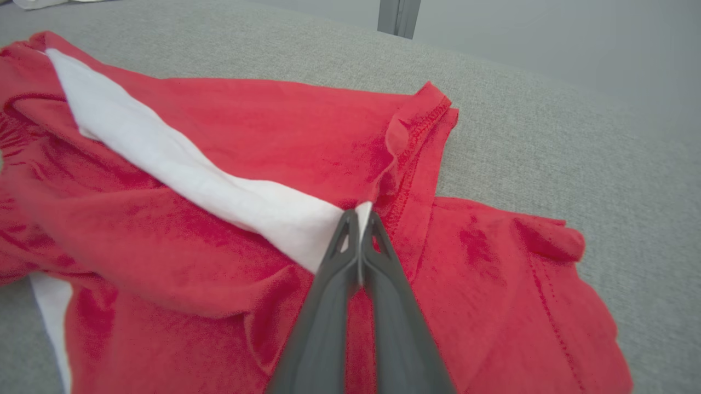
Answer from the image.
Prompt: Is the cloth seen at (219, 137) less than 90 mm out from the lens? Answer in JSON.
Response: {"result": false}

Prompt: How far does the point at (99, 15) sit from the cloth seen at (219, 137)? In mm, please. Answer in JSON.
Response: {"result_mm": 280}

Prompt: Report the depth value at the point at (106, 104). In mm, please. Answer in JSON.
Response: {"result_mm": 110}

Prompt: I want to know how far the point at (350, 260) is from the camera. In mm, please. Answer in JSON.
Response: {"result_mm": 80}

